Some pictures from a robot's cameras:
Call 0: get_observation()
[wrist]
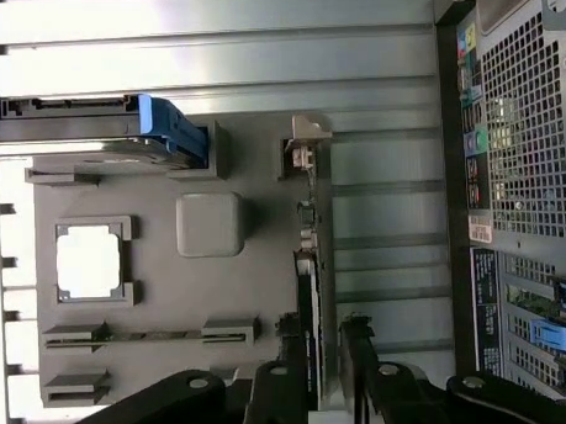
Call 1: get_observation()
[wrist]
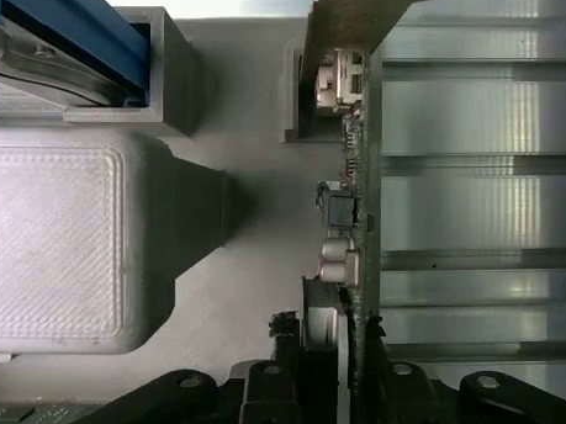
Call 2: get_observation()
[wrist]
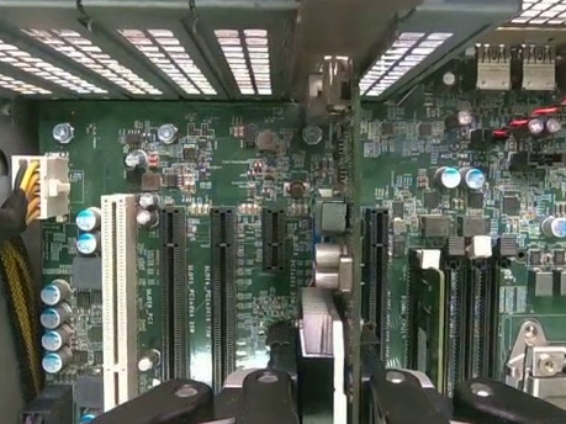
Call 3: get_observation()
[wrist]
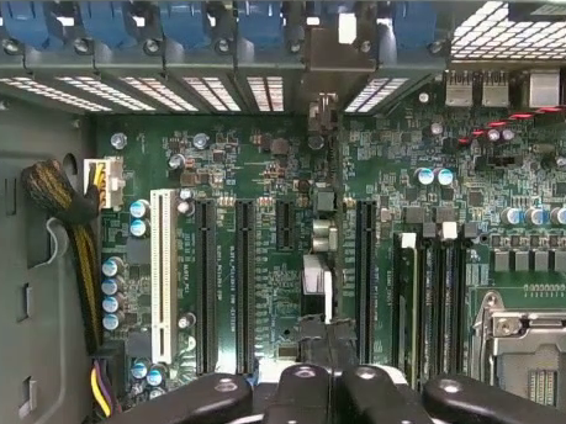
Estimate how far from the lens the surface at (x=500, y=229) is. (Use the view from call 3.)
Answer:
249 mm
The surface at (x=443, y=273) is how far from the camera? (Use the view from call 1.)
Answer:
203 mm
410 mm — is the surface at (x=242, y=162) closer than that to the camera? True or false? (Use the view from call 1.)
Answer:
true
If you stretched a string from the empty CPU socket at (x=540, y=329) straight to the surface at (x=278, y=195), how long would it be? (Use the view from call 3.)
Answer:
153 mm
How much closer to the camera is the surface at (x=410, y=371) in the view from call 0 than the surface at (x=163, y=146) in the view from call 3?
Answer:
137 mm
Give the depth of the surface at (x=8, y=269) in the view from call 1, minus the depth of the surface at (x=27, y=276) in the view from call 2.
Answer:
-127 mm
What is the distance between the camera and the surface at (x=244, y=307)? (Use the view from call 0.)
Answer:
359 mm
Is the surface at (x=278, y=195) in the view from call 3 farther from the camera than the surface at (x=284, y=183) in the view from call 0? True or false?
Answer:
false
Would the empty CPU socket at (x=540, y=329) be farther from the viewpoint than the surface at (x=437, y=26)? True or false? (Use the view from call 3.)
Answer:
true
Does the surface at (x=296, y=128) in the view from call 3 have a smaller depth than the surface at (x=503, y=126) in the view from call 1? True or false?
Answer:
false
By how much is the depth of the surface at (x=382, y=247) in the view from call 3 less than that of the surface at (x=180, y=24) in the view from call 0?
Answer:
113 mm
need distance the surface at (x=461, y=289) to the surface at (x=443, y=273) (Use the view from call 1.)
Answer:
10 mm
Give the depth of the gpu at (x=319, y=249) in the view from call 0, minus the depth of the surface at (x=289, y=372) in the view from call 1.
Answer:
174 mm
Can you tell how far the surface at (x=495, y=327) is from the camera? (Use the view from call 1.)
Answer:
203 mm
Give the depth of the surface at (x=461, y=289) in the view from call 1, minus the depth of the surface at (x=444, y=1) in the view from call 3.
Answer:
94 mm
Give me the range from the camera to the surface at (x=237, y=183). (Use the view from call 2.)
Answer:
198 mm
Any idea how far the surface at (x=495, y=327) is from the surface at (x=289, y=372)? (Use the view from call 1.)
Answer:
130 mm
